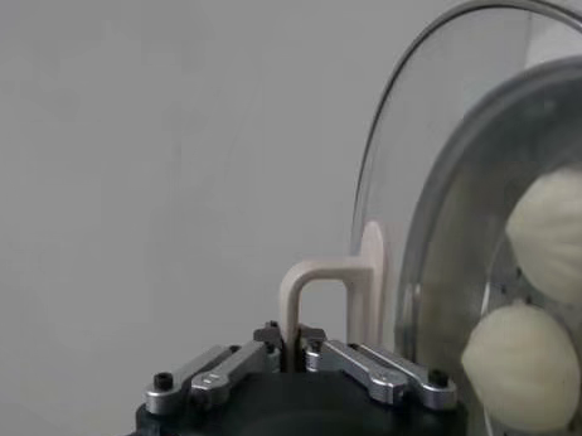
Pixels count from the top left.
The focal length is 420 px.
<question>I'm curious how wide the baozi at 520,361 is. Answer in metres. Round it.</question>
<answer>0.06 metres</answer>
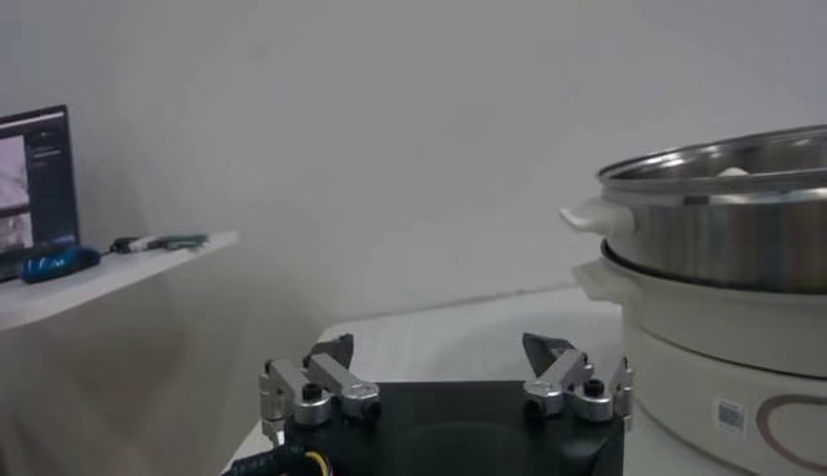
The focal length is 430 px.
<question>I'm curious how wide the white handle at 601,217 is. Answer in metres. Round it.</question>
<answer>0.06 metres</answer>
